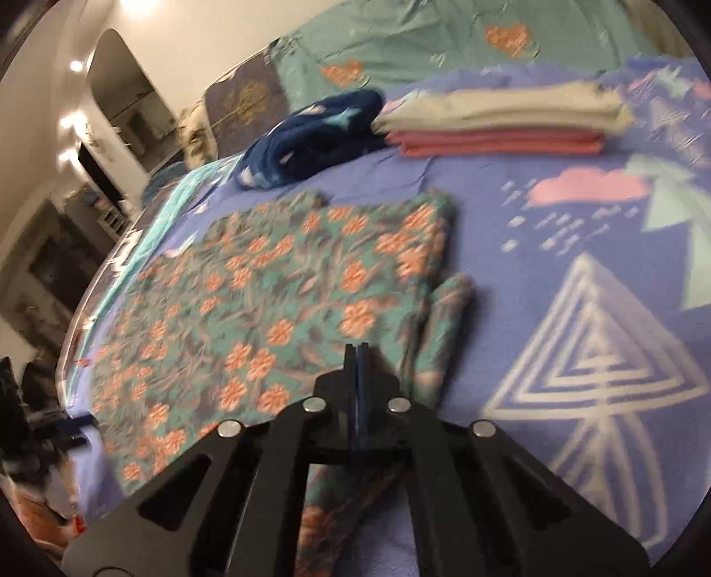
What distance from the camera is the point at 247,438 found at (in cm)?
6.4

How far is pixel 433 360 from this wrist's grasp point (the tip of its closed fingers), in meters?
0.04

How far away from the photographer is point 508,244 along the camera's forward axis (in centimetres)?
12.4

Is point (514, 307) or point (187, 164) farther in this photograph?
point (187, 164)

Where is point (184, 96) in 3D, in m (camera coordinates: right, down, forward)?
(-1.113, -1.198, 1.193)

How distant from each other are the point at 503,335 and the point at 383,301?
0.06 meters

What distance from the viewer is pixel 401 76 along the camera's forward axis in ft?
2.27

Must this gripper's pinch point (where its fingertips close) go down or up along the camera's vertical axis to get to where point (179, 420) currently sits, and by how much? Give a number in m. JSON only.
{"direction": "down", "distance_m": 0.046}

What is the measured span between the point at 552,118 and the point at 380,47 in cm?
84.6

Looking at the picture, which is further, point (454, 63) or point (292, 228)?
point (454, 63)

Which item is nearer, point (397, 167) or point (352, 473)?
point (352, 473)

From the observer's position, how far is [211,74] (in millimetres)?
1029

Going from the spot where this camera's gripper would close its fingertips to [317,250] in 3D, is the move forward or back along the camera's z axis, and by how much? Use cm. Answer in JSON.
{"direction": "forward", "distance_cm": 4.7}

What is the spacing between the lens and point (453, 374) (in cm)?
10.0

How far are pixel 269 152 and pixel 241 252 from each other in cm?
17.6

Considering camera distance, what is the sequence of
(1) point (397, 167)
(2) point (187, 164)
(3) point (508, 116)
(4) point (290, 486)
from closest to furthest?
(4) point (290, 486)
(3) point (508, 116)
(1) point (397, 167)
(2) point (187, 164)

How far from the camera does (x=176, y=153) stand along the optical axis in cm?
259.6

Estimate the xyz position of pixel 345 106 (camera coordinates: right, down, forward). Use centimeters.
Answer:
(-1.6, -25.2, 33.4)

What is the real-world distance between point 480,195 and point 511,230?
0.04 meters

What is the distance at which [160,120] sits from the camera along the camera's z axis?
2678 millimetres

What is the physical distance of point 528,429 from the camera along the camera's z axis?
0.07 meters

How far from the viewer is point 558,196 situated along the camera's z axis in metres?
0.12

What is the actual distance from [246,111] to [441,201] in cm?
125.0

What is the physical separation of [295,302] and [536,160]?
19.8 cm

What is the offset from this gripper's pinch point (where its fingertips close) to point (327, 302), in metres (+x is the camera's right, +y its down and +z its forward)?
(-0.016, -0.026, 0.012)

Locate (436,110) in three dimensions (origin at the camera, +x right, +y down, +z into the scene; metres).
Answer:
(0.075, -0.160, 0.212)

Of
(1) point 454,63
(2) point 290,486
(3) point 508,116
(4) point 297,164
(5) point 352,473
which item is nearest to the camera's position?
(2) point 290,486
